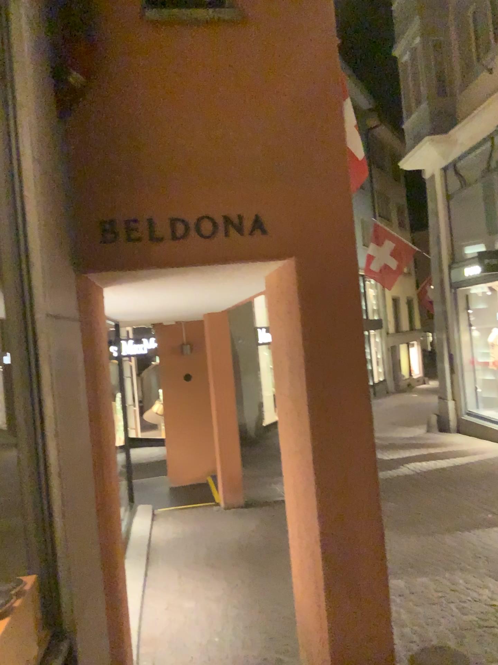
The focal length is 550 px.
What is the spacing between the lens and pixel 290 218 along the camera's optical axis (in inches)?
95.2

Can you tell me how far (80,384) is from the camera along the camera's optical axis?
1.90 metres

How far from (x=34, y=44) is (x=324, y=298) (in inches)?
57.4

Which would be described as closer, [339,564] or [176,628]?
[339,564]

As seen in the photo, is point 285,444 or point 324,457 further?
point 285,444

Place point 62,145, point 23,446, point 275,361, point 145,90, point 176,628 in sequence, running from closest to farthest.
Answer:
point 23,446
point 62,145
point 145,90
point 275,361
point 176,628

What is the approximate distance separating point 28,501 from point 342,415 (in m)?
1.31

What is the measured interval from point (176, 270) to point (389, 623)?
1865 millimetres

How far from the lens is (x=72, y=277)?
2.13m

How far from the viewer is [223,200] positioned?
2375 mm

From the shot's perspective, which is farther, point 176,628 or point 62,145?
point 176,628

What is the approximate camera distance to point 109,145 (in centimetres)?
231

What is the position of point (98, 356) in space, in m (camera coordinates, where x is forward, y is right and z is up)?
(2.54, -0.69, -0.14)

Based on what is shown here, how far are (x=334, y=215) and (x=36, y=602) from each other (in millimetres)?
1837

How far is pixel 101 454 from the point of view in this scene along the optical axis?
7.65 ft

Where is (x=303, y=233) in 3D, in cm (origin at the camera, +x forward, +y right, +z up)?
(242, 24, 40)

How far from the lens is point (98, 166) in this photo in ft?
7.53

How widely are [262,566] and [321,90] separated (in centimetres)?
384

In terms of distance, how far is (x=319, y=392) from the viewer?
242 centimetres

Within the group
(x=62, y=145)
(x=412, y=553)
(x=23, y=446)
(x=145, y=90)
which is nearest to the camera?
(x=23, y=446)

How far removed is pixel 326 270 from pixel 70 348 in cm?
115

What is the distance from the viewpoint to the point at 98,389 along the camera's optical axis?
2.47 metres

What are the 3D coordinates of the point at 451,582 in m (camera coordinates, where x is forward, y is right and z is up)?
(4.17, 1.54, -1.94)
